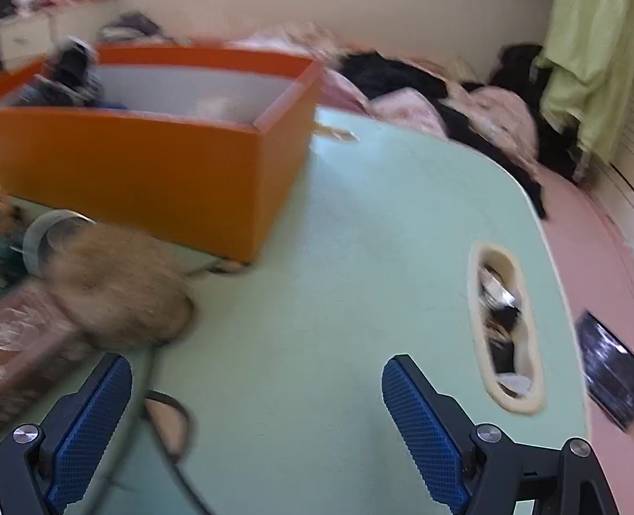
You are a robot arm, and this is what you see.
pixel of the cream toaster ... Not found
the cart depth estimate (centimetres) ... Cart not found
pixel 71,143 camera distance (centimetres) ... 13.2
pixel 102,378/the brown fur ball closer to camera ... pixel 102,378
